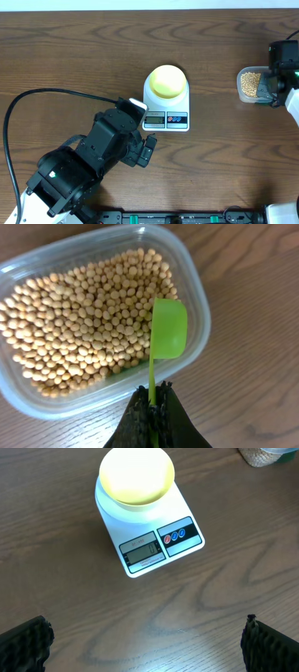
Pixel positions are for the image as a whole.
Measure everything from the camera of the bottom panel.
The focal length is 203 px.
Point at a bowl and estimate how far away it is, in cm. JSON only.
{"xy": [134, 476], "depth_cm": 36.0}
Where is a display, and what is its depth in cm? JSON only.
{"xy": [142, 549], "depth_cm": 35.3}
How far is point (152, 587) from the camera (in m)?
0.356
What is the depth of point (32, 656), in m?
0.081
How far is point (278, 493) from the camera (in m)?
0.407
